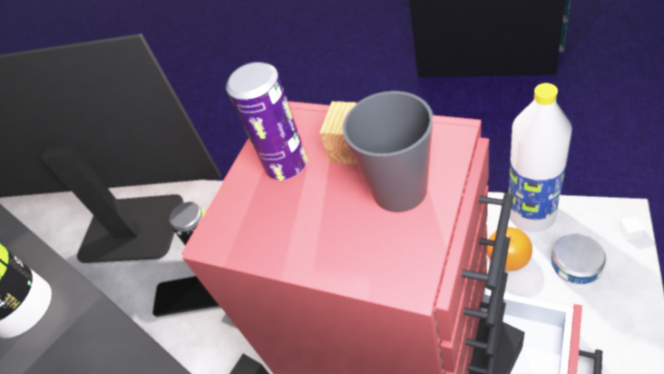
Tell me the distance between the camera and pixel (434, 244). Use centimetres. Answer: 52.7
Is the phone at (181, 297) or the can at (268, 120) the nearer one? Answer: can
Find the distance between the bottle at (538, 162) and the camera. Use centimetres. Answer: 85.8
what is distance of pixel (127, 267) to the camera
Use centimetres. Answer: 115.7
Which is closer to where the photo was taken from, pixel (420, 263) or pixel (145, 195)? Answer: pixel (420, 263)
